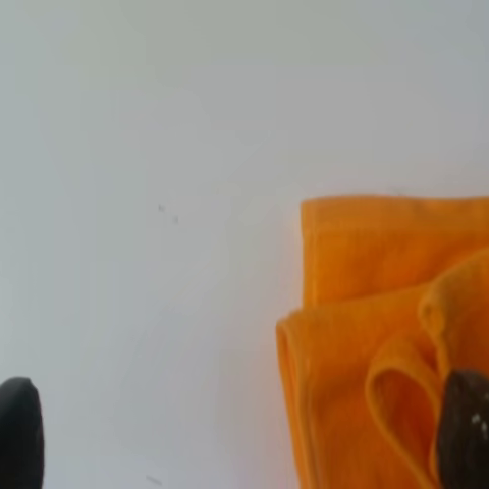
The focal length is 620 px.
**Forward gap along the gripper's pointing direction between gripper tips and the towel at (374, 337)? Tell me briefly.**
Something like 0.110 metres.

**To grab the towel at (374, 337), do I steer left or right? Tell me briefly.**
Right, as far as I can tell.

